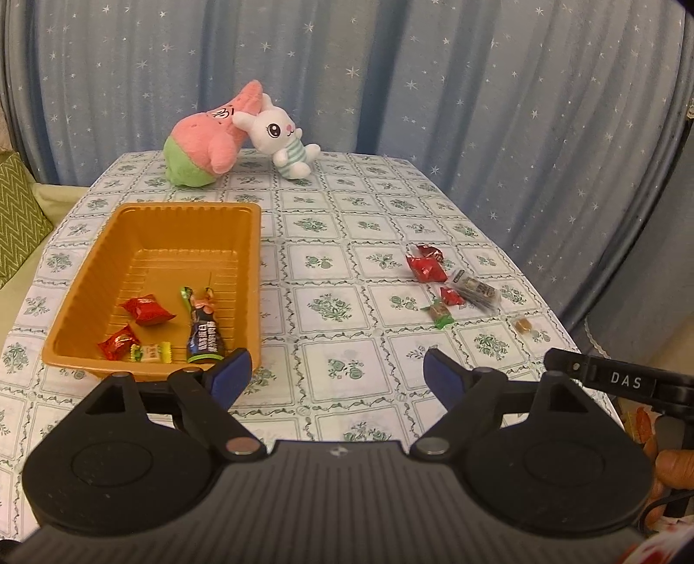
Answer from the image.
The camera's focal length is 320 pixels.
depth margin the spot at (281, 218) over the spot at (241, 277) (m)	0.149
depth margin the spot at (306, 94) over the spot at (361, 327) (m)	0.416
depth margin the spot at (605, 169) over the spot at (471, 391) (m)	0.758
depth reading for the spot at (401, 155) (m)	0.901
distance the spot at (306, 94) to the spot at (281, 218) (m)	0.489
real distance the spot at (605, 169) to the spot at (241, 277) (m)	1.259
